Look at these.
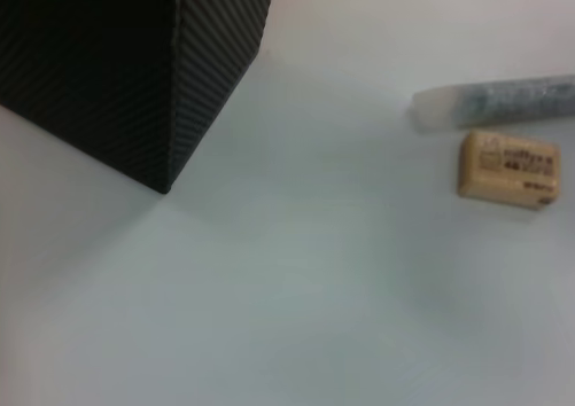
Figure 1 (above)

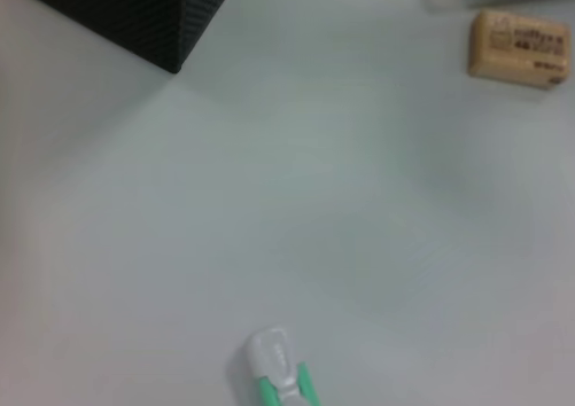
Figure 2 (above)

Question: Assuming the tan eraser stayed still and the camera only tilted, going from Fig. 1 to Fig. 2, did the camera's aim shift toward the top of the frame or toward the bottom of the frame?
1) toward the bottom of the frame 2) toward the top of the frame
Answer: 1)

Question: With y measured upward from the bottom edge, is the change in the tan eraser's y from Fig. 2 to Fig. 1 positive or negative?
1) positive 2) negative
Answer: 2)

